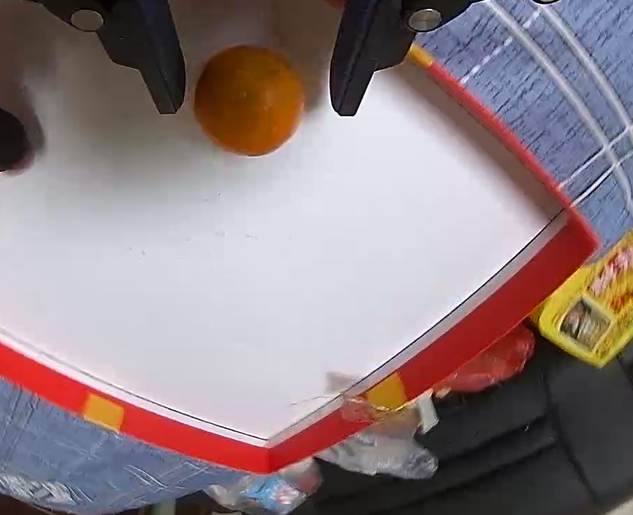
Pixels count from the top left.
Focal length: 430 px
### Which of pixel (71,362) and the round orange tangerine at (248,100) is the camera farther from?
Pixel (71,362).

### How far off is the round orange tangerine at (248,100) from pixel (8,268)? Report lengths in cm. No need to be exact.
16cm.

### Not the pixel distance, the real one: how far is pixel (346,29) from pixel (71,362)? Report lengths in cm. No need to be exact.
24cm.

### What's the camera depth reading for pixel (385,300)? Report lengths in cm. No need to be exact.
21cm.

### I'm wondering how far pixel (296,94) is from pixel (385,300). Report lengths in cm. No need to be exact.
12cm.

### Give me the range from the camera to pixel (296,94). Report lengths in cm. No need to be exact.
12cm.

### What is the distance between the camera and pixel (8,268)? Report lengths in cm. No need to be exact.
18cm.

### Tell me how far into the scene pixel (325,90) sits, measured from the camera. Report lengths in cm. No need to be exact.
14cm.

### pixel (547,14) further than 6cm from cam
Yes.

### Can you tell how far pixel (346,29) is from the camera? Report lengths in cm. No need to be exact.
9cm.

